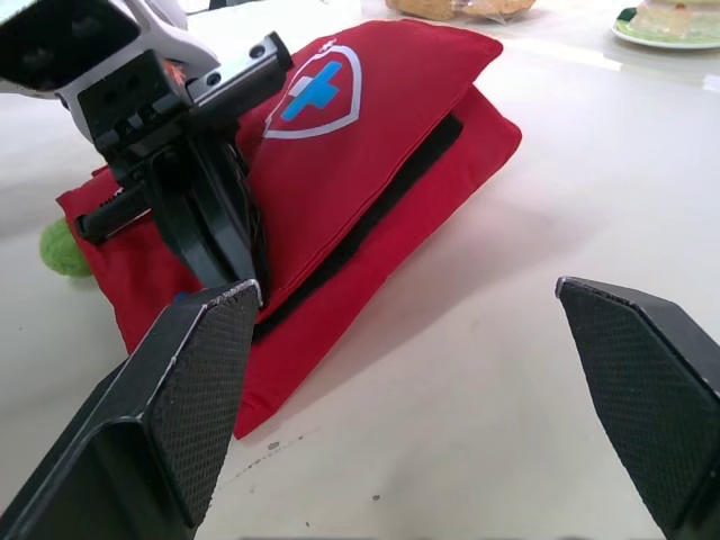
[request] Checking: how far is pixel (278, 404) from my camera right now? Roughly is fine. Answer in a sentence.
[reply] Relative to the camera, pixel (278, 404) sits at a depth of 154 millimetres.
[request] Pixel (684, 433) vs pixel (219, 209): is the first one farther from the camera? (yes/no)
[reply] no
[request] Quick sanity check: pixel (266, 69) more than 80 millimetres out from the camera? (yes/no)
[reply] yes
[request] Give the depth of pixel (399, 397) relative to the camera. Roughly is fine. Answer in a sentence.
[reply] Measured from the camera, pixel (399, 397) is 152 millimetres away.
